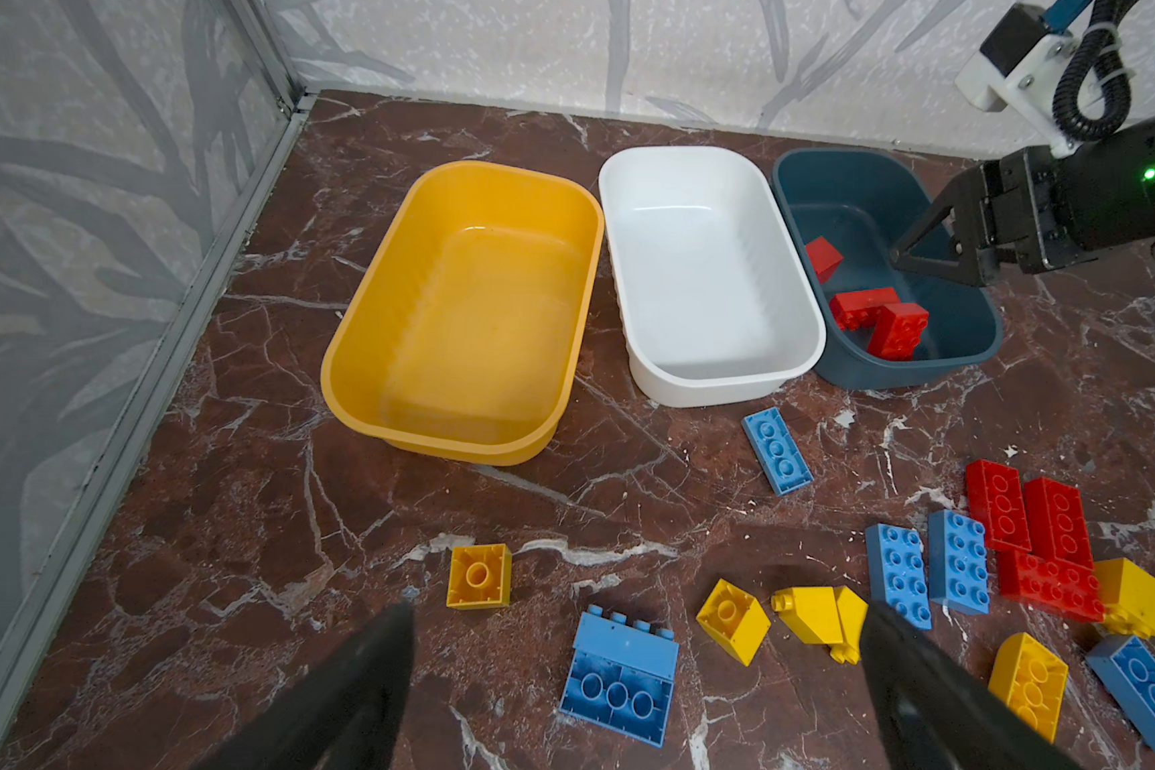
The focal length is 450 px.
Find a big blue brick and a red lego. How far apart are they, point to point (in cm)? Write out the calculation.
Big blue brick: at (957, 553), depth ≈ 34.2 cm
Red lego: at (993, 483), depth ≈ 37.8 cm
Gap across the image ≈ 7.0 cm
Depth gap = 37.8 - 34.2 = 3.6 cm
Distance = √(gap across the image² + depth gap²) = √(7.0² + 3.6²) = 7.9 cm
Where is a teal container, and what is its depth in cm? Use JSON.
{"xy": [850, 196], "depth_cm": 51.1}
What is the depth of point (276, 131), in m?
0.53
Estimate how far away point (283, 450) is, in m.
0.33
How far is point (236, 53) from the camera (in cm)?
48.5
